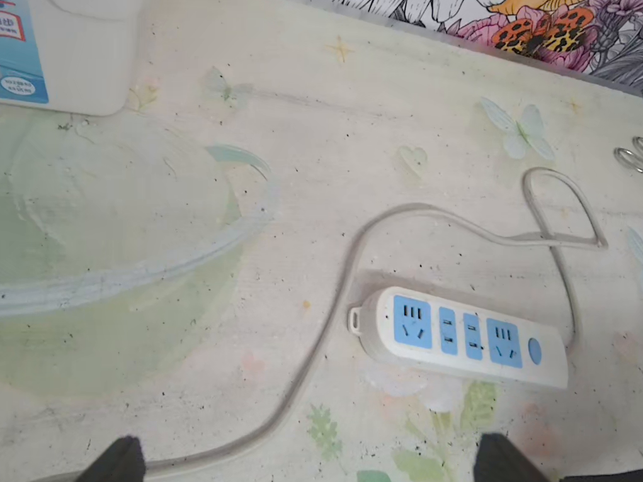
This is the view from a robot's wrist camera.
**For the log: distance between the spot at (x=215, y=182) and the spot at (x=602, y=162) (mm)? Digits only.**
535

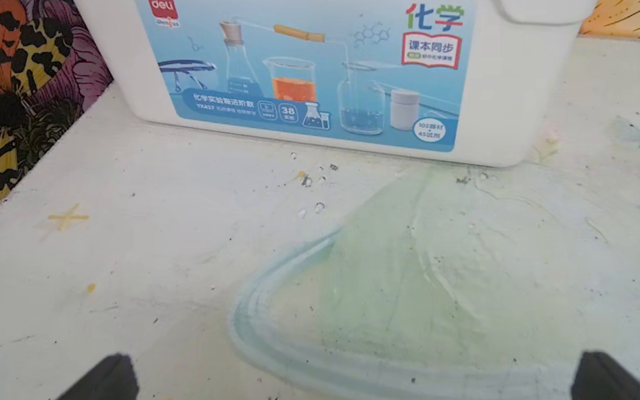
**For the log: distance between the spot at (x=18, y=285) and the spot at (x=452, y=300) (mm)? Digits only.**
214

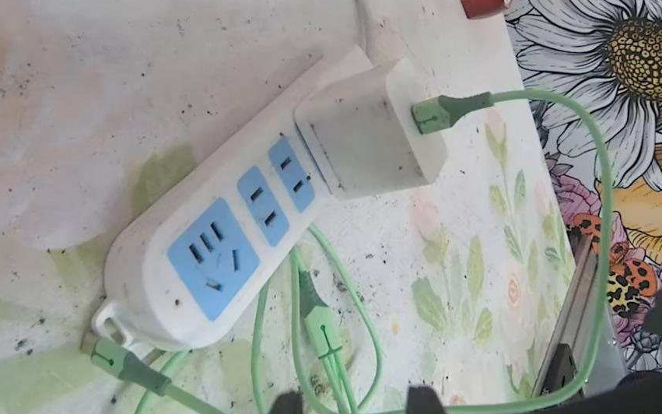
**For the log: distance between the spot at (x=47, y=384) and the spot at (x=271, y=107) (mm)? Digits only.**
148

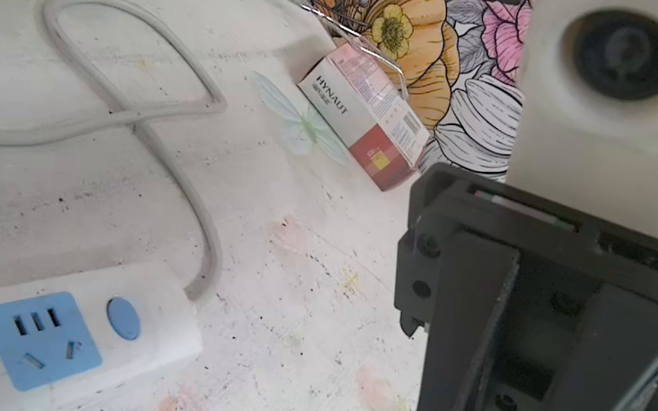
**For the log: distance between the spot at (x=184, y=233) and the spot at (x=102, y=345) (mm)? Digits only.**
113

